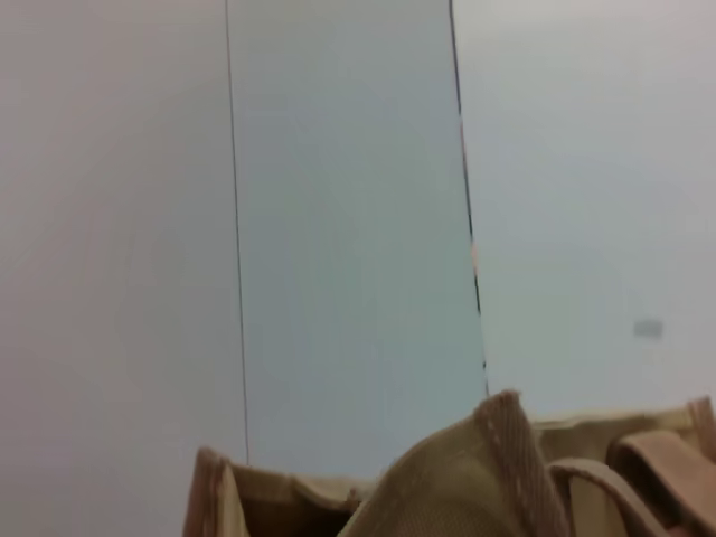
> How far does the surface at [430, 314] lie from the point of view of this shot?
A) 178 cm
B) 87 cm
B) 87 cm
> Judging from the image, how far is the surface at [468, 25] from the surface at [93, 168]?
A) 26 cm
B) 42 cm
C) 108 cm
D) 67 cm
D) 67 cm
> closer one? the surface at [260, 365] / the surface at [93, 168]
A) the surface at [260, 365]
B) the surface at [93, 168]
B) the surface at [93, 168]
> Work out how far the surface at [140, 25] is from the camera's viewpoint.
A) 495 cm
B) 58 cm
C) 119 cm
D) 243 cm
B) 58 cm
> Farther one, the surface at [468, 25] or the surface at [97, 354]?
A) the surface at [97, 354]
B) the surface at [468, 25]
B) the surface at [468, 25]
> How far is the surface at [213, 401] from me, looking through this camera?
A) 59 cm
B) 83 cm
A) 59 cm
> how far away is the surface at [430, 314] from the surface at [260, 365]
A) 61 cm
B) 30 cm
B) 30 cm
